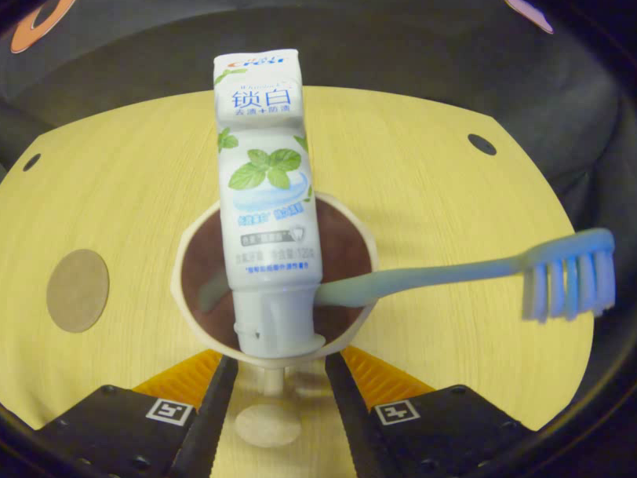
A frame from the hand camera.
For this image, determine the depth of the round brown coaster @ column 78, row 290.
14.7 centimeters
Please tell me the depth of pixel column 121, row 219 as seen from the camera.
19.2 centimeters
pixel column 129, row 359 or pixel column 475, row 202 nearer to camera
Pixel column 129, row 359
Pixel column 177, row 155 — depth?
24.2 centimeters
What's the z-distance of pixel column 481, row 312 from the camera?
18.2 centimeters
